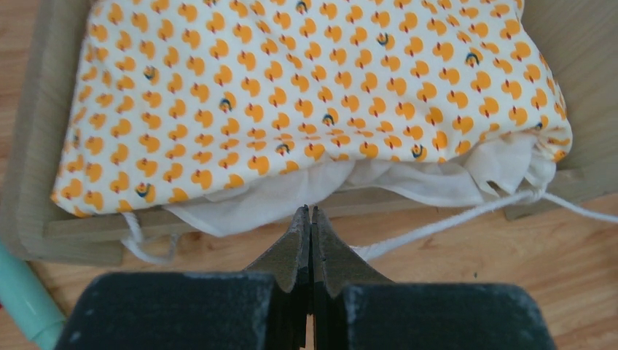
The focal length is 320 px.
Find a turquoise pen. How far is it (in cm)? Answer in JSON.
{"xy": [26, 302], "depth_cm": 30.7}
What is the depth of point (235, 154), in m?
0.240
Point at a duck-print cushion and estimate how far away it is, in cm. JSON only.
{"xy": [237, 91], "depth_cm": 27.0}
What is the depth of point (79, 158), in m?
0.245
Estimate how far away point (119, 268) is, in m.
0.350
